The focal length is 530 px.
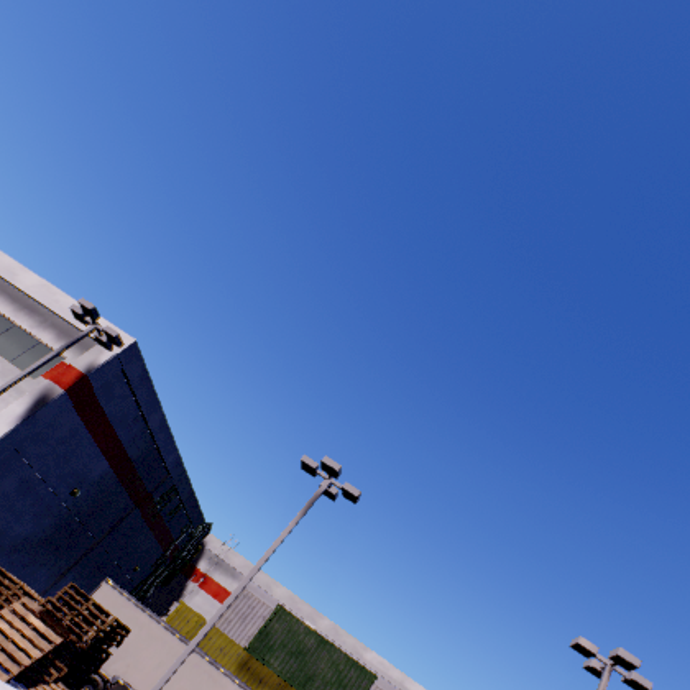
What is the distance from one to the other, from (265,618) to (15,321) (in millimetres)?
19380

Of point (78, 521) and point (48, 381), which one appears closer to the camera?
point (48, 381)

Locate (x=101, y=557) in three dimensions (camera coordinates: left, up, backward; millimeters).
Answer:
(13520, -12162, -29655)

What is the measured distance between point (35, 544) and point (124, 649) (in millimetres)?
6839

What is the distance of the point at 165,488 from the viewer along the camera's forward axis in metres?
31.5

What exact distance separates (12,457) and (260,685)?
15.4 m

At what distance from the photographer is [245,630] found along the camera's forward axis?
92.6 ft

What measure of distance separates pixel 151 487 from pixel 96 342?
10.7 m

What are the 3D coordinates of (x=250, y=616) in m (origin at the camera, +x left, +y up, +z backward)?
(5.29, -15.58, -28.68)

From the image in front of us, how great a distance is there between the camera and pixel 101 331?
2186 cm

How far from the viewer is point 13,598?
16244mm

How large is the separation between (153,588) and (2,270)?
23.4 metres

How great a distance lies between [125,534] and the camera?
101 ft

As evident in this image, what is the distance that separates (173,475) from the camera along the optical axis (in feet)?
103

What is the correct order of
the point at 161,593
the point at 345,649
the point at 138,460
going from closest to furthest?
the point at 138,460 < the point at 345,649 < the point at 161,593

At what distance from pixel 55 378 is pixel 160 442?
25.7 ft

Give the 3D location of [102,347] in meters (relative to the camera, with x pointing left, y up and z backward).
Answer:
(9.95, -0.37, -23.32)

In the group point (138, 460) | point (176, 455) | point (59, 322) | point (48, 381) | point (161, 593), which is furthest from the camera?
point (161, 593)

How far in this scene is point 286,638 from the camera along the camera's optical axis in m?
25.8

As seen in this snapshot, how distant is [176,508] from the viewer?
112 ft

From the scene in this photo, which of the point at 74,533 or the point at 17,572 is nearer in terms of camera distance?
the point at 17,572

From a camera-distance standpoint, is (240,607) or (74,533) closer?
(74,533)

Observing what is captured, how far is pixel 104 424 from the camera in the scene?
24.8 metres
